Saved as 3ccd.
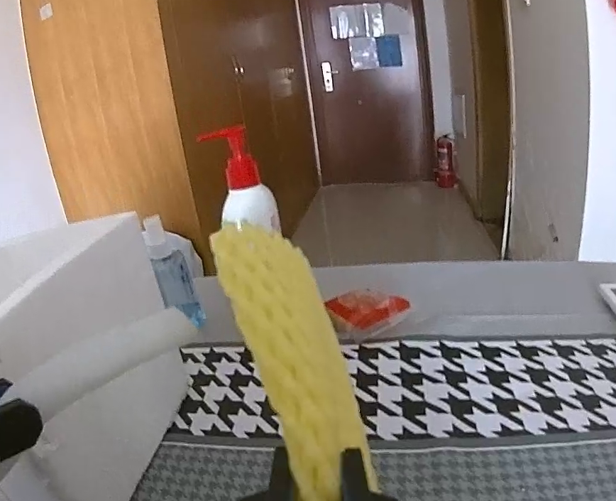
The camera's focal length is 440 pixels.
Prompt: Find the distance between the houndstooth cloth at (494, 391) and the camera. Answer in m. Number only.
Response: 0.30

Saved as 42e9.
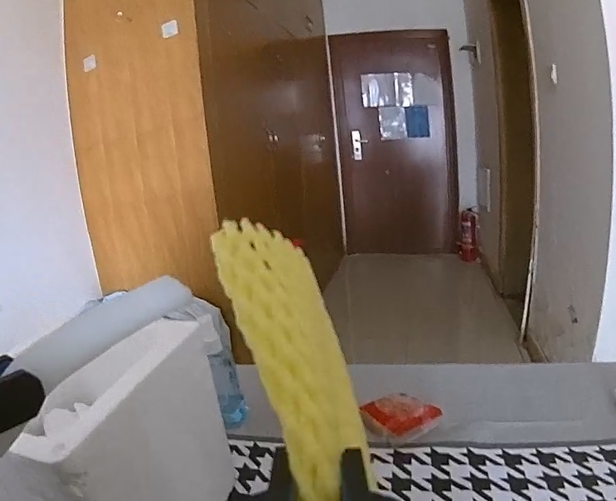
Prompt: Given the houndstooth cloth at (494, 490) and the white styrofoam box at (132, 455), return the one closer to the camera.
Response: white styrofoam box

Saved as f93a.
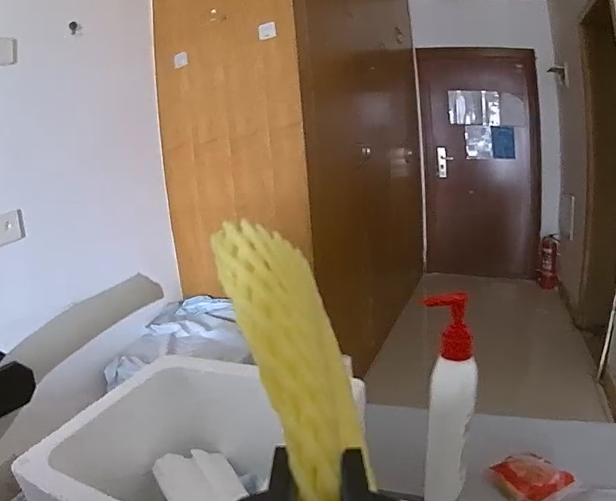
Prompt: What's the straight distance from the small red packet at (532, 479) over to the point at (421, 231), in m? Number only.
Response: 3.49

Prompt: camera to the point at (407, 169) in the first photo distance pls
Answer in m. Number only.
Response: 3.78

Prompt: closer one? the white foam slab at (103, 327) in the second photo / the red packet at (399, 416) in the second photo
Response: white foam slab

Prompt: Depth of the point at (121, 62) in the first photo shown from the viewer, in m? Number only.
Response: 1.30

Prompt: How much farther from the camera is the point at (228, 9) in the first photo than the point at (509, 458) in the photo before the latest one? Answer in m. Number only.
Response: 1.48

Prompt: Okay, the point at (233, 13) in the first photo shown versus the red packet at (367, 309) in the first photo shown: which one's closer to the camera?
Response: red packet at (367, 309) in the first photo shown

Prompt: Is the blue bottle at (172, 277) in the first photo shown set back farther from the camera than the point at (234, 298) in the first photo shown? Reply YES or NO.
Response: YES

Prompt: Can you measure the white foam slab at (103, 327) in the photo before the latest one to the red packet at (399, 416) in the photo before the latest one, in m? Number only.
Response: 0.32

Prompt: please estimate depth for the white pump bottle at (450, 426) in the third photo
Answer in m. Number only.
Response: 0.32

